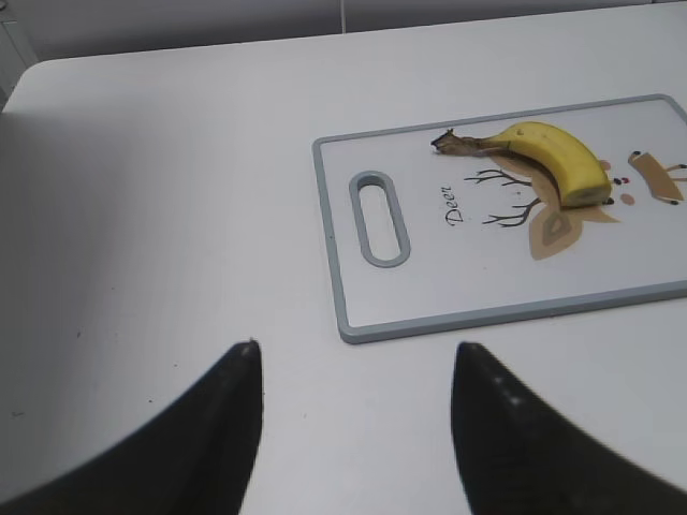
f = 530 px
Please tell me the depth of the spot at pixel (589, 400) as seen from the camera. (Unit: inches)
=> 13.6
Pick the nearer of the spot at pixel (540, 108) and the spot at pixel (622, 227).
=> spot at pixel (622, 227)
Now find how far the spot at pixel (589, 400) is from the spot at pixel (540, 108). (Unit: inches)
=> 12.0
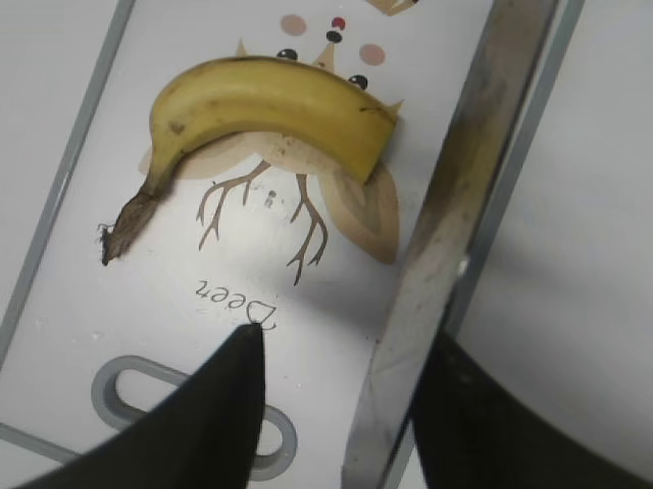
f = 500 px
Please tell me the depth of the spot at pixel (122, 352) as seen from the camera. (Unit: inches)
=> 10.4
Now find how far the spot at pixel (122, 352) is from the spot at pixel (481, 300). (Unit: inches)
=> 7.5
